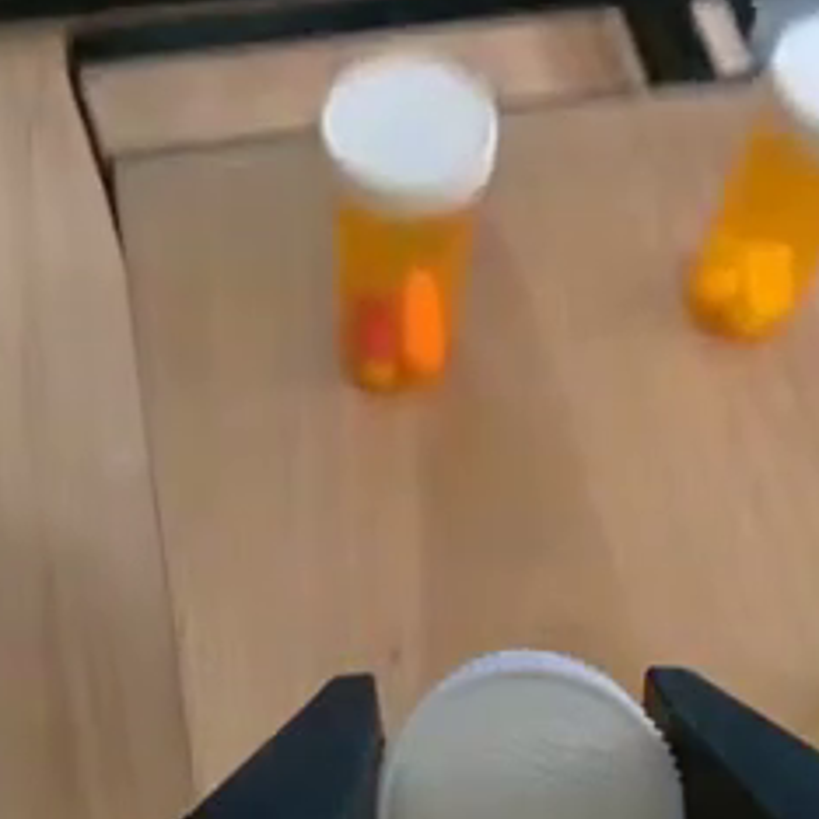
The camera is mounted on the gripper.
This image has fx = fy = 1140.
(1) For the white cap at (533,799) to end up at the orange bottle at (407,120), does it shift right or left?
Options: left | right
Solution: left
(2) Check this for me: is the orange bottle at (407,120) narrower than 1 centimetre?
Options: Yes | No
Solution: No
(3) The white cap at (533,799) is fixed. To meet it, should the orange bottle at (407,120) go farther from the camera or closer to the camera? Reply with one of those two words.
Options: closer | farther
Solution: closer
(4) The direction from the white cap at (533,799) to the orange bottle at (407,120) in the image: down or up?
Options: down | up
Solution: up
